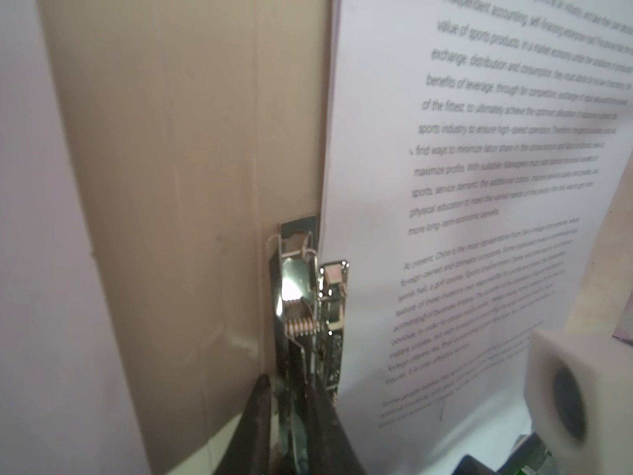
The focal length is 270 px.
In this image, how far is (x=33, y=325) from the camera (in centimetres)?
5.4

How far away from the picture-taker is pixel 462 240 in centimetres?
12.4

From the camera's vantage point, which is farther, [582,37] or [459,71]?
[582,37]

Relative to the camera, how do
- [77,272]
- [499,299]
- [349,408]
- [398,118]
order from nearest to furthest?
1. [77,272]
2. [398,118]
3. [349,408]
4. [499,299]

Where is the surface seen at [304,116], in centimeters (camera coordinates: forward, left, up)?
(7.1, 0.4, 3.0)

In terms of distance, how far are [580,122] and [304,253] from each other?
155mm

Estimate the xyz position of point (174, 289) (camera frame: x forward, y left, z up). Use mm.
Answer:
(70, 40, -14)

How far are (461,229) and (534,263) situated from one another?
0.078 meters

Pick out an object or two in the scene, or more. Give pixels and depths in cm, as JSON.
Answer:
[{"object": "grey-beige cardboard folder", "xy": [183, 164], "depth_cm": 5.8}]

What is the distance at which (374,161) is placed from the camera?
0.088 m

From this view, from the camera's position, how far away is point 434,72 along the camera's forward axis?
0.290ft

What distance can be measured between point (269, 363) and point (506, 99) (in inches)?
5.04

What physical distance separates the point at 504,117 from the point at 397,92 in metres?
0.057

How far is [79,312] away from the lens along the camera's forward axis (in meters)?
0.059

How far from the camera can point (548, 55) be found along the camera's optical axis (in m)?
0.116

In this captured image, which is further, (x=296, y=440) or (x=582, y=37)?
(x=582, y=37)

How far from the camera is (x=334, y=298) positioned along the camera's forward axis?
3.91 inches

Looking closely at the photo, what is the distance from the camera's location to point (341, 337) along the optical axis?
0.347 feet
